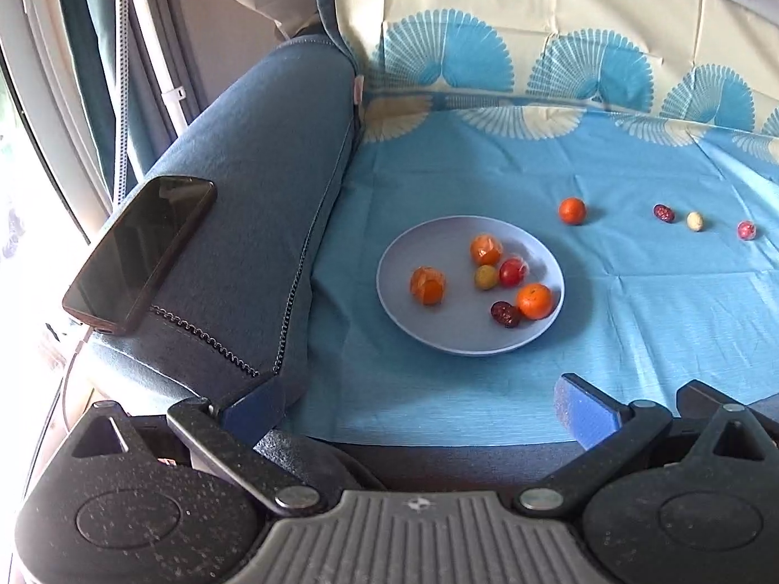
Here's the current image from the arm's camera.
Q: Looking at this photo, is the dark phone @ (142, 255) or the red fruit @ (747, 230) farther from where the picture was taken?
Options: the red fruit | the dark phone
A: the red fruit
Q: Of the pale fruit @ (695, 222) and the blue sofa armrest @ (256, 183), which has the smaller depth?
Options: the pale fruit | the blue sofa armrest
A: the blue sofa armrest
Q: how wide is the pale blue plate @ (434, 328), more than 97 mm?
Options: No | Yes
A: Yes
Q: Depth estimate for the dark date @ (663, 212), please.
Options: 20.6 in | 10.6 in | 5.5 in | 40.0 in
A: 20.6 in
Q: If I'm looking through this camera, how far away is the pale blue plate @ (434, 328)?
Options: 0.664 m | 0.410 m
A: 0.410 m
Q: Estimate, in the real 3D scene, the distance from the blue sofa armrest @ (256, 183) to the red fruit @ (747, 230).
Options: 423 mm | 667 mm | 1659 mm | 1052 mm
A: 667 mm
